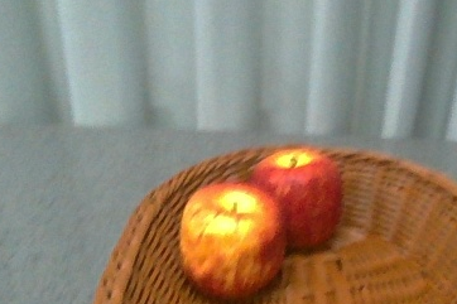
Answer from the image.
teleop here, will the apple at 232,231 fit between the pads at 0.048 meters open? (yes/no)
No

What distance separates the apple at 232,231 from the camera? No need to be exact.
29 centimeters

